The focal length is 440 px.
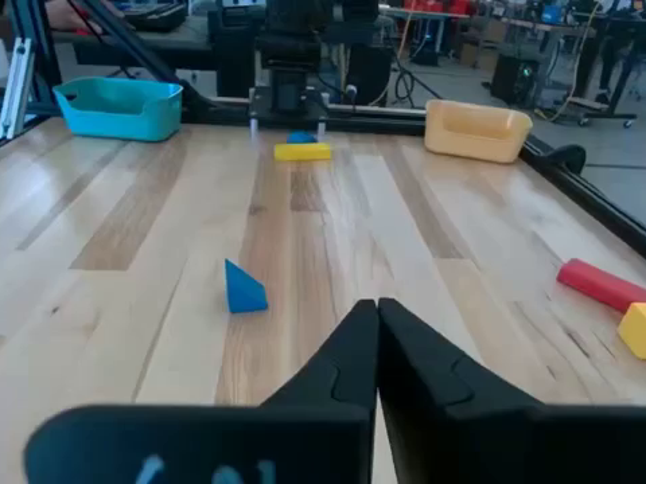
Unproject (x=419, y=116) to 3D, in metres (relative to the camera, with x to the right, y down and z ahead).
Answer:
(0.170, -0.221, 0.759)

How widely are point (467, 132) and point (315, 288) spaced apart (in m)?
0.428

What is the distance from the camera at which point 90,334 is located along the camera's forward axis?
0.956 feet

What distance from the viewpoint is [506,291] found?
0.365 metres

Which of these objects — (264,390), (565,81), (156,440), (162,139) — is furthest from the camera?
(565,81)

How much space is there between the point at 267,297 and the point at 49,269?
17.5 cm

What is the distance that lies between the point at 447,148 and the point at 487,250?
27.0 cm

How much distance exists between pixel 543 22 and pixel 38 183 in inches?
214.10

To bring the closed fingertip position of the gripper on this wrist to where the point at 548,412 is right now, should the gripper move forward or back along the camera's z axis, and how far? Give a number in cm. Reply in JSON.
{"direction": "back", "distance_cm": 7.3}

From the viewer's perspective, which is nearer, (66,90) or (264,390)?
(264,390)

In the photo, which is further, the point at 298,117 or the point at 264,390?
the point at 298,117

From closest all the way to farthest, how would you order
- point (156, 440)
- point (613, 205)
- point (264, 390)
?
point (156, 440), point (264, 390), point (613, 205)

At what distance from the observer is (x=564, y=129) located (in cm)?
398.5

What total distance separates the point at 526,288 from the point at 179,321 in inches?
11.22

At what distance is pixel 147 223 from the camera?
0.418 meters

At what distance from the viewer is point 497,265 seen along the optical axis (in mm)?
399

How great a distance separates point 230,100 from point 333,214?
0.422 meters

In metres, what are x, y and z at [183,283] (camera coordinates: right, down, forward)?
(-0.109, 0.032, 0.344)

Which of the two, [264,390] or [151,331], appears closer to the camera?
[264,390]

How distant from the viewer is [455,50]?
5774mm

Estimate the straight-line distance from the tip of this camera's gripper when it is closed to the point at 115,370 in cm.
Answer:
21.9

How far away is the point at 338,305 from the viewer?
1.095 feet

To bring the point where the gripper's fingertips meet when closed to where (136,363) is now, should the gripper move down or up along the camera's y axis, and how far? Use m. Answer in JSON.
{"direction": "down", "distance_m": 0.057}

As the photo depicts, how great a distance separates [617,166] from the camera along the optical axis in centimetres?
327.3

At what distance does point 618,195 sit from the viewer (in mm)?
2785

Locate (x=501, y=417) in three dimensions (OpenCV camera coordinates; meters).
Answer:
(0.018, 0.018, 0.043)

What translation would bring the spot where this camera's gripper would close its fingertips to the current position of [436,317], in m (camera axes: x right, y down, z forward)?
(0.073, 0.039, 0.220)
